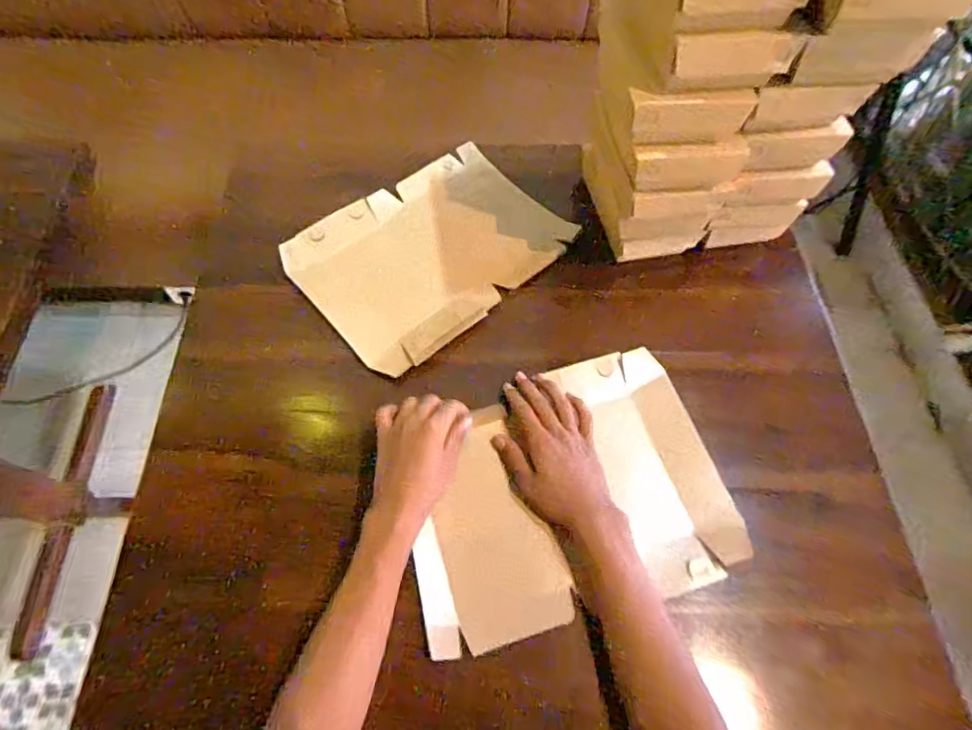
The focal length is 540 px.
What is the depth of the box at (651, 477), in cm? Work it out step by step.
Edge pixels: (412, 556), (716, 467)
Real span ≈ 33.0 cm
Span in pixels = √((716 − 412)² + (556 − 467)²) = 317 px
Distance = focal length × real span ÷ span in pixels = 540 × 33.0 ÷ 317 = 56.2 cm
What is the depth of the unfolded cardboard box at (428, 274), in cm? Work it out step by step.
Edge pixels: (332, 327), (521, 189)
Real span ≈ 30.2 cm
Span in pixels = √((521 − 332)² + (327 − 189)²) = 234 px
Distance = focal length × real span ÷ span in pixels = 540 × 30.2 ÷ 234 = 69.7 cm
